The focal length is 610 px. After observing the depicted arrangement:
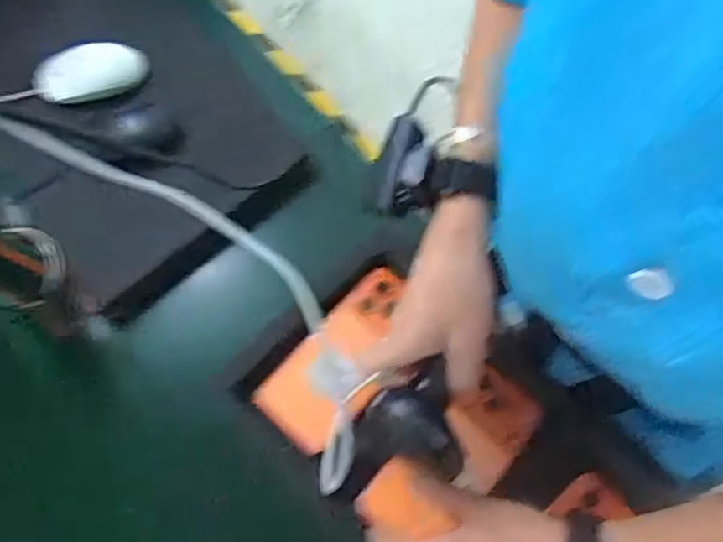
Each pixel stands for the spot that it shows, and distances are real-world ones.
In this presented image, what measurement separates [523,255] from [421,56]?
163.8 centimetres

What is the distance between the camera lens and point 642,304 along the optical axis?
1.027ft

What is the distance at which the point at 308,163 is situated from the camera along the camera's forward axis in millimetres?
704

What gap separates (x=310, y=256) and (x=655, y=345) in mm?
432

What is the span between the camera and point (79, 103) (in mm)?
683

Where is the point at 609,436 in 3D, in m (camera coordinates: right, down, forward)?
(0.204, 0.136, 0.501)

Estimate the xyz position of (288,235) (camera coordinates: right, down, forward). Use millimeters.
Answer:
(-83, -41, 699)

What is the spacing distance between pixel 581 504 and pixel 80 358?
0.506 metres

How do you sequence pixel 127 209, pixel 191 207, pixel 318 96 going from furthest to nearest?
pixel 318 96 > pixel 127 209 > pixel 191 207

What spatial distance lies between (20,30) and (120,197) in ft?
1.234

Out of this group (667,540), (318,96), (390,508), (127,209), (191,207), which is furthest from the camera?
(318,96)

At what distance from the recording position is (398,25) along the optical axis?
1.783 meters

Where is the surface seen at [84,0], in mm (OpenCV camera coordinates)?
(-373, -364, 821)

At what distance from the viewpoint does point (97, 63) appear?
67.7cm

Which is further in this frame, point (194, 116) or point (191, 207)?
point (194, 116)

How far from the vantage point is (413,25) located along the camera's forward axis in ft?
5.941

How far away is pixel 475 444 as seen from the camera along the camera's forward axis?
51.3 cm

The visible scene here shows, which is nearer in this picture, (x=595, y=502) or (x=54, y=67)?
(x=595, y=502)

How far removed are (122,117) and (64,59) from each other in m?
0.087

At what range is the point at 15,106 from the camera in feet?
2.263

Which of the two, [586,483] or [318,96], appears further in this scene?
[318,96]

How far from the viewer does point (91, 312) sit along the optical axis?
65.2 centimetres

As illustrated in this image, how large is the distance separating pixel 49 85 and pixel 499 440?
0.596 m
